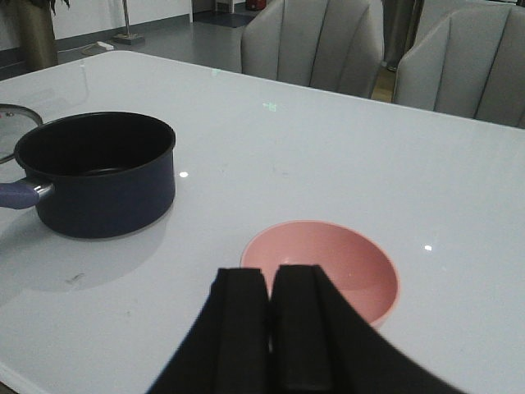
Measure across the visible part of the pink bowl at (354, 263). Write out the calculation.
Real size ≈ 13.2 cm
Opposite edges: (251, 241), (399, 290)
Size in pixels = √((399 - 251)² + (290 - 241)²) = 156 px
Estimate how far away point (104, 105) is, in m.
0.785
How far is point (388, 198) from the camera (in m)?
0.556
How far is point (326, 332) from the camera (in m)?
0.083
